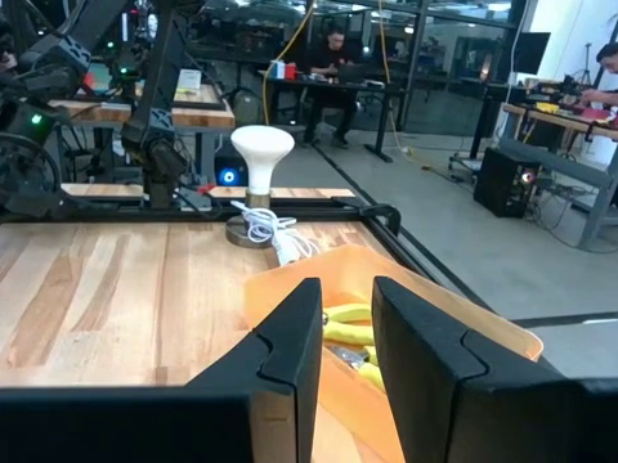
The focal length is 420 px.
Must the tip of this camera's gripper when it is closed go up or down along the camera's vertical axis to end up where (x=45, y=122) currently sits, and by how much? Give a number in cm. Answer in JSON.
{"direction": "up", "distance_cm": 15.5}

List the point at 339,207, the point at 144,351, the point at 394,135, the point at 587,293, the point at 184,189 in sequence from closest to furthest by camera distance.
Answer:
1. the point at 144,351
2. the point at 184,189
3. the point at 339,207
4. the point at 587,293
5. the point at 394,135

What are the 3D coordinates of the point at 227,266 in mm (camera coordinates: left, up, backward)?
(116, -50, -598)

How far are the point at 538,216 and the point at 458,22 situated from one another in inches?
98.52

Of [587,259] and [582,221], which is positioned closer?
[587,259]

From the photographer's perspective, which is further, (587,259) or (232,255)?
(587,259)

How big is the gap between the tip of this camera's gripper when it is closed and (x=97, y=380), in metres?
0.36

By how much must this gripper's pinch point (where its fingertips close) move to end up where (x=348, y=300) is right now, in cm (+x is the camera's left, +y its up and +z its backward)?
(-3.9, -7.1, -43.4)

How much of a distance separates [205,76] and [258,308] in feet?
7.01

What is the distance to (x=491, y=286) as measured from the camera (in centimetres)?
228.3

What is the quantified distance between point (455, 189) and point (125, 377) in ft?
12.44

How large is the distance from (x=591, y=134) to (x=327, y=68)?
247.9 centimetres

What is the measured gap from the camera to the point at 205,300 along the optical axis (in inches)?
20.37

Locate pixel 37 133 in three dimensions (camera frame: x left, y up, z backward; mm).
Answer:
(341, 124, -526)

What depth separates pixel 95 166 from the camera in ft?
9.03

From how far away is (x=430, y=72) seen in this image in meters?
4.73

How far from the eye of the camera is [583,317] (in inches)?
82.56

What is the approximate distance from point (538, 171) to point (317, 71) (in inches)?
89.91

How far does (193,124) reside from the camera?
153.2 centimetres

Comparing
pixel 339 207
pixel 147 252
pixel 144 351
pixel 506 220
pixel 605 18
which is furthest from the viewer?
pixel 605 18

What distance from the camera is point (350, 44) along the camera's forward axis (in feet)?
14.09

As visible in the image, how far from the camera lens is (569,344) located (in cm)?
188.0

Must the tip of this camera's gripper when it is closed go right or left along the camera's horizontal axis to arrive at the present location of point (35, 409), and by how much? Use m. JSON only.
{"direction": "left", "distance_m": 0.035}

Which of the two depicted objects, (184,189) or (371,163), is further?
(371,163)

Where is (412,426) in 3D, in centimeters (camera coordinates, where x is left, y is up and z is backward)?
(-2.1, -3.9, -8.4)

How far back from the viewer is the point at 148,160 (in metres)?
0.65

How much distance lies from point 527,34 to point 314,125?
2.13 meters
